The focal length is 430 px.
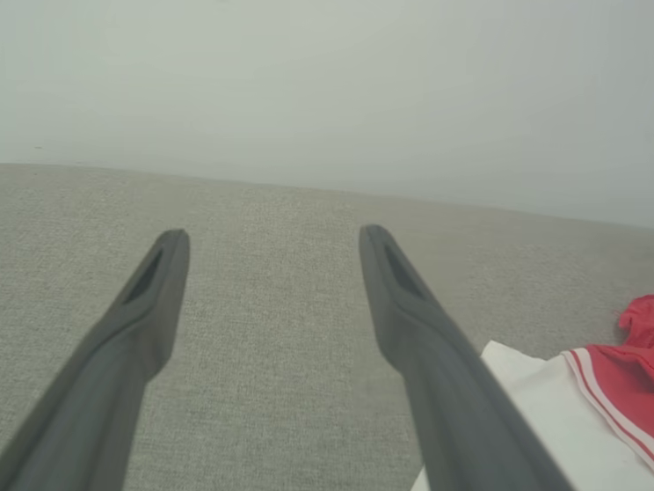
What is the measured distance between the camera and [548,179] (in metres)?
0.674

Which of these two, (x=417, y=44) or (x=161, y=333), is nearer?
(x=161, y=333)

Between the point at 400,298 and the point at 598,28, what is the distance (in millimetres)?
644

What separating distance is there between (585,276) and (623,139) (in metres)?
0.381

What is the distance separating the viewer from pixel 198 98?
572mm

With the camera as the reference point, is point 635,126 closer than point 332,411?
No

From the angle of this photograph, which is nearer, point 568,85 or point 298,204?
point 298,204

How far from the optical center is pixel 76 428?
58 mm

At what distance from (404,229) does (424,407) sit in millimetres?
341

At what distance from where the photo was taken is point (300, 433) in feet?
0.739

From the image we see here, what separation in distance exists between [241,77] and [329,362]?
43.5 centimetres

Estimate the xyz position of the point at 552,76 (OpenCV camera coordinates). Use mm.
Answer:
(304, -229, 582)

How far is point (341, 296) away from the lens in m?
0.311

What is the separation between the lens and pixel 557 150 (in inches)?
25.45

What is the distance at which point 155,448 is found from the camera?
0.207 meters

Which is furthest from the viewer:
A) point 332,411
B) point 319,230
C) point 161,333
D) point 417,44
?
point 417,44

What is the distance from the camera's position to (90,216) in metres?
0.354

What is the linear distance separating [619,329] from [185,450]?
305mm

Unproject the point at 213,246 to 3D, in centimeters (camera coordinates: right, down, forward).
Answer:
(-9.2, 0.1, 34.0)

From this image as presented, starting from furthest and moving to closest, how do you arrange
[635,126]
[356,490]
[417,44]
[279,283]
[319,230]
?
[635,126], [417,44], [319,230], [279,283], [356,490]

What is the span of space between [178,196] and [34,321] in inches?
7.19

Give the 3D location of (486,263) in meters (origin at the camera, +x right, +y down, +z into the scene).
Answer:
(0.133, 0.014, 0.376)

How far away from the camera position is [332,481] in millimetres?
209
